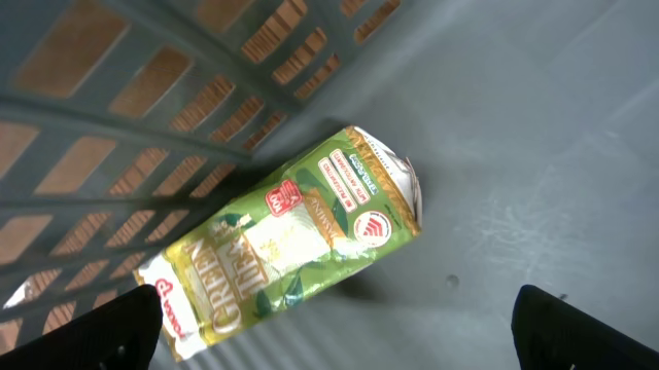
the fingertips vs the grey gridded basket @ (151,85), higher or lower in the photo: Lower.
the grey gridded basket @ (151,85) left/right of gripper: Left.
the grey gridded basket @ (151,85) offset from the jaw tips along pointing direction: 29 mm.
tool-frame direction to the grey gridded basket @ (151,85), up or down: Up.
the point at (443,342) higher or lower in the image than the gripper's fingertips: Lower.
